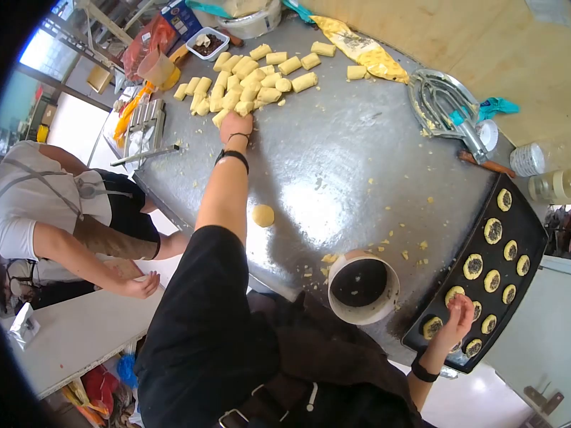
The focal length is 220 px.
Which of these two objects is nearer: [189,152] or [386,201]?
[386,201]

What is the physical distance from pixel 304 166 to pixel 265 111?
19.4 cm

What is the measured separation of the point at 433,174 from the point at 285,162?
1.274 ft

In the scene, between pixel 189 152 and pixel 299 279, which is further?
pixel 189 152

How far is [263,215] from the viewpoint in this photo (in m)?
0.53

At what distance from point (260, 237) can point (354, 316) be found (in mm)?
293

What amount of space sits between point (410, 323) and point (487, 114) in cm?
67.4

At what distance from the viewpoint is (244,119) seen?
0.50m

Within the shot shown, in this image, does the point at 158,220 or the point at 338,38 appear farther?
the point at 158,220

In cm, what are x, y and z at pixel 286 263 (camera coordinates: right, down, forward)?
(0.0, 12.4, 54.6)

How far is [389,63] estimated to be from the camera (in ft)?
1.51

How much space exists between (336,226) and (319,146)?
0.662 feet

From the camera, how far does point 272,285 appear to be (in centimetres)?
53.7

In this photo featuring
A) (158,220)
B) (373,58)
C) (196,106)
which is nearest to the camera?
(373,58)

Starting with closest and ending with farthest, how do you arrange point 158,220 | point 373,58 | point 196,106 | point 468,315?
point 468,315 < point 373,58 < point 196,106 < point 158,220

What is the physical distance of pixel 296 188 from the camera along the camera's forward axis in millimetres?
537

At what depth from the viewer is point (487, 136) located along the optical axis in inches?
16.22

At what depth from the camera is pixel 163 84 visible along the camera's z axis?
583 mm

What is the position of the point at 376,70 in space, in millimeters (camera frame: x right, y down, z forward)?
(236, -401, 473)

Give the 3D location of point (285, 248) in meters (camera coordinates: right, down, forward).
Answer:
(-0.001, 0.086, 0.547)

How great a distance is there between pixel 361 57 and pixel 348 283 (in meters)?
0.63

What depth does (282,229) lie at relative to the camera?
549mm

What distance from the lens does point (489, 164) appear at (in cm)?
42.5
